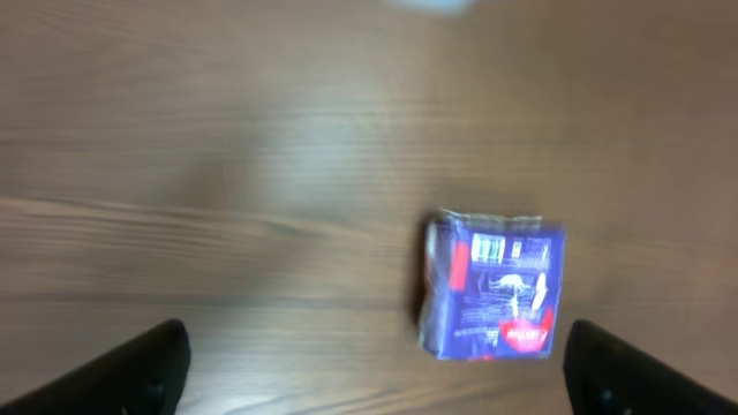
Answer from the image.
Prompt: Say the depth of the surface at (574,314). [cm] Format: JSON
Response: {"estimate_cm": 43.0}

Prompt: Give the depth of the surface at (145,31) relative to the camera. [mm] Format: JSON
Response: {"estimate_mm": 289}

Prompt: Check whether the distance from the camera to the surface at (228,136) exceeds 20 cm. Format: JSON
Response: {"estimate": true}

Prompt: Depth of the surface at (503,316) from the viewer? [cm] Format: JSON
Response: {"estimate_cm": 33.1}

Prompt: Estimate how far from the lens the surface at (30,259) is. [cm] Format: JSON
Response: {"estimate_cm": 28.0}

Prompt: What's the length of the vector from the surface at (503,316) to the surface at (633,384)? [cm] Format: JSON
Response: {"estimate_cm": 28.0}

